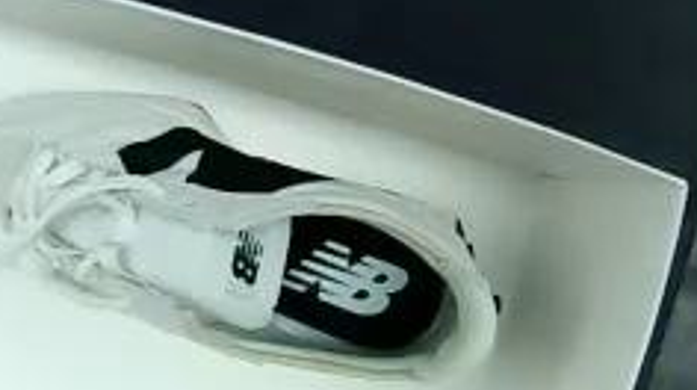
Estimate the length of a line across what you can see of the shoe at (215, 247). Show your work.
True size ~ 8.3 cm
Edge pixels: (186, 331), (248, 156)
Size in pixels = sqrt((248 - 186)**2 + (331 - 156)**2) = 186 px
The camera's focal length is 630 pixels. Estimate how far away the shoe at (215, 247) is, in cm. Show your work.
Depth = focal length * true size / size in pixels = 630 * 8.3 / 186 = 28.1 cm
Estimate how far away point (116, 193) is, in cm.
25.7
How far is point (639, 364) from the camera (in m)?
0.210
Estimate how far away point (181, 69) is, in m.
0.332
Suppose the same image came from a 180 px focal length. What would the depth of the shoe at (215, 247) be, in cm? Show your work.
Depth = focal length * true size / size in pixels = 180 * 8.3 / 186 = 8.0 cm
